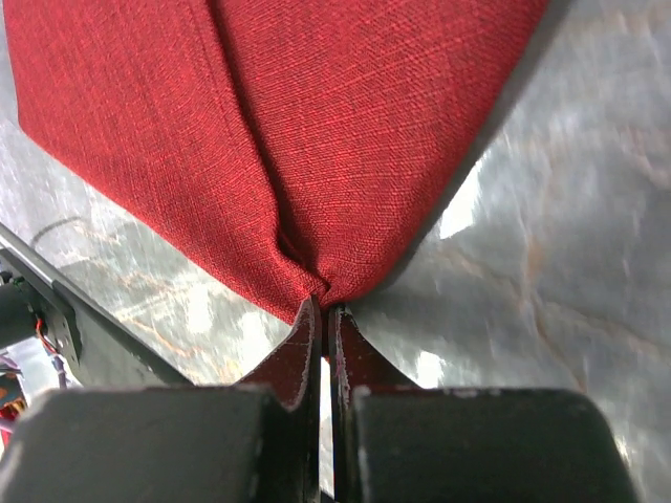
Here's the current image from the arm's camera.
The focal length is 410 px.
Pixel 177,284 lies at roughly 23.1 cm from the camera.
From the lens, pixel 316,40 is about 11.8 cm away.
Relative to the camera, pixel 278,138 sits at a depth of 13.7 cm.
